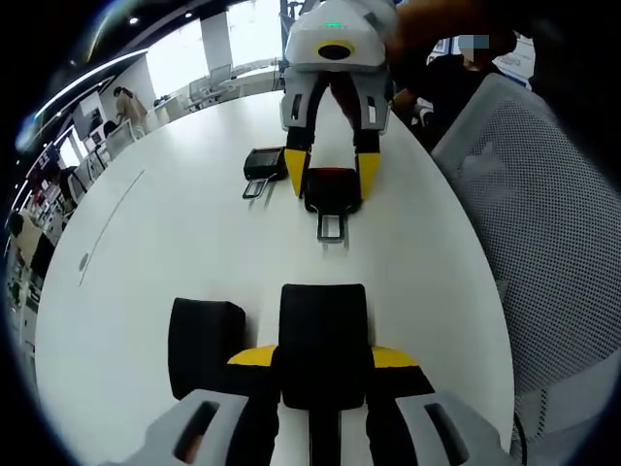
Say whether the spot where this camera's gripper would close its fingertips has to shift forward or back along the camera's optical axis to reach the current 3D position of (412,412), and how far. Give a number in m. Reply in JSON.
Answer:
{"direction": "back", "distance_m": 0.071}

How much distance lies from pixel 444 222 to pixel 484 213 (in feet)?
0.218

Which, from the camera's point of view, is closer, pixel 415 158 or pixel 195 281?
pixel 195 281

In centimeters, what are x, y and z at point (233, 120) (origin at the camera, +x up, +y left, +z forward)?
(29.7, 20.5, 38.7)

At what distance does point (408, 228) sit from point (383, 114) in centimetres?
11.3

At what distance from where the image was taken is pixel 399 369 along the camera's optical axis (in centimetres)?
7.5

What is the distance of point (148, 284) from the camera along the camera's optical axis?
0.154 m

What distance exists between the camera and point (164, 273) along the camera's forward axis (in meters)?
0.162

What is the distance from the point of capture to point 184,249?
0.177 metres

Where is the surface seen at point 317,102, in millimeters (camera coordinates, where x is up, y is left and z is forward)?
(148, 2, 173)

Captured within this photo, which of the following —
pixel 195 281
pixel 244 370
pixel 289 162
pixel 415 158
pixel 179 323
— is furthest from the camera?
pixel 415 158

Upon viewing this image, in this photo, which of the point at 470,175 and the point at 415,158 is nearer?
the point at 470,175

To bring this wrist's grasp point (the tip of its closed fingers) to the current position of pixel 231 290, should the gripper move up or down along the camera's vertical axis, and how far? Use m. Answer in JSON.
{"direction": "up", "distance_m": 0.023}

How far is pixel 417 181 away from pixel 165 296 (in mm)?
301

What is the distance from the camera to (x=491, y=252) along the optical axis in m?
0.171

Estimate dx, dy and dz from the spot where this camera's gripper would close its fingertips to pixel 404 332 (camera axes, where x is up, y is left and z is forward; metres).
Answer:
(-0.003, -0.057, 0.014)

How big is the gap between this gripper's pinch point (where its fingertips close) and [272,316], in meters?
0.046

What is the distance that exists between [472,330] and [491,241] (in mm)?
114

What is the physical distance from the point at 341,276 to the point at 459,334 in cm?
10.9

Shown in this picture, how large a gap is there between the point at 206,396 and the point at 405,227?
7.57 inches

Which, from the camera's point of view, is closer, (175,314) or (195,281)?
(175,314)

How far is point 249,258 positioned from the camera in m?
0.168

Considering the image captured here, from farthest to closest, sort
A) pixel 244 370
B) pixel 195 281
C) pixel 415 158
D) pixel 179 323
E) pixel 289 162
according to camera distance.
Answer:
pixel 415 158 > pixel 289 162 > pixel 195 281 > pixel 179 323 > pixel 244 370

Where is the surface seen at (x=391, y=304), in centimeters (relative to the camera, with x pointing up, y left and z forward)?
(-4.3, -5.3, 14.2)

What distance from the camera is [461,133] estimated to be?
205 mm

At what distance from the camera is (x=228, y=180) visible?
0.236 m

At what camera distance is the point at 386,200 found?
202 millimetres
